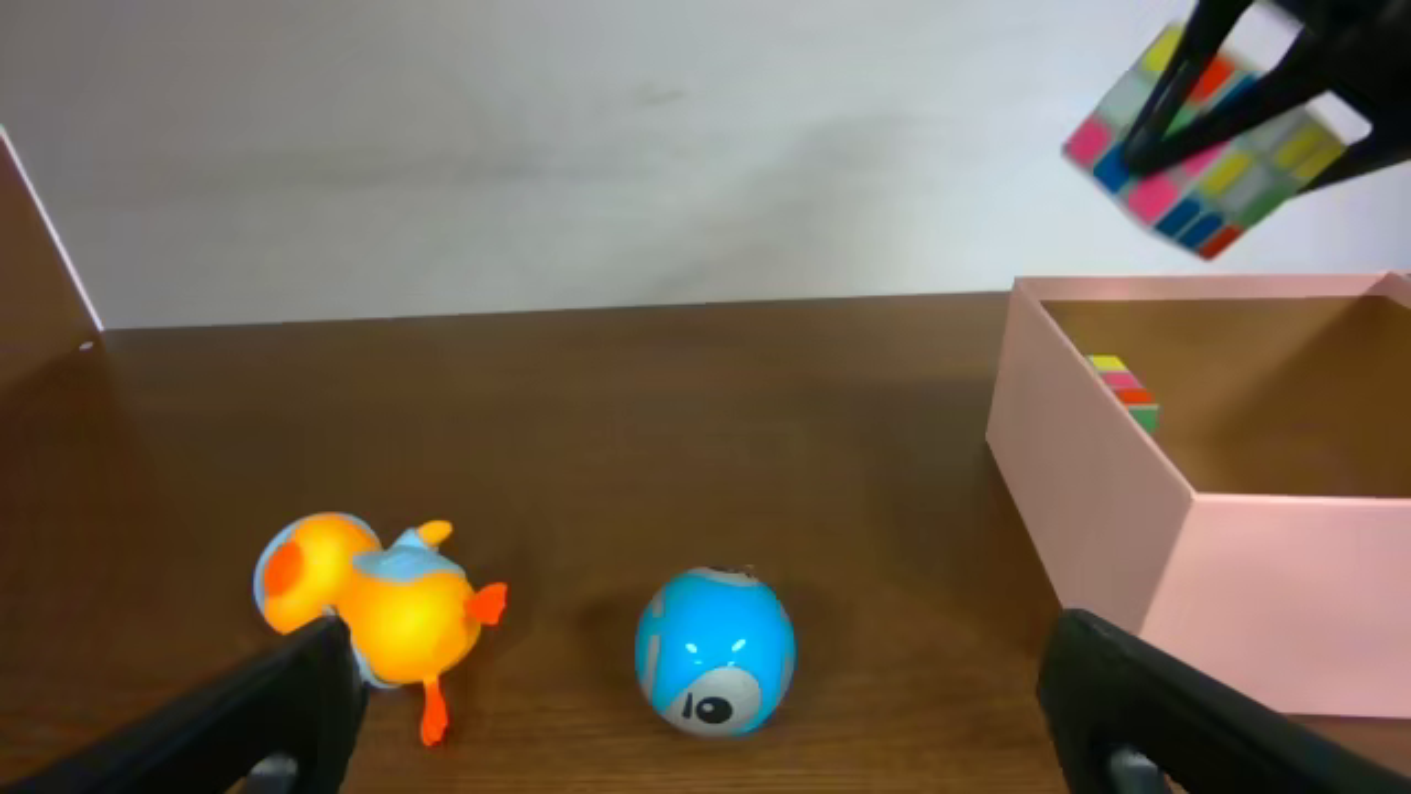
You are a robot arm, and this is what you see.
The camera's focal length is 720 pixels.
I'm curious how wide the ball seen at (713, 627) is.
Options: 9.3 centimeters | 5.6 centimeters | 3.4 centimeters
5.6 centimeters
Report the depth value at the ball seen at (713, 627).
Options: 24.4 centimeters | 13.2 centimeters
24.4 centimeters
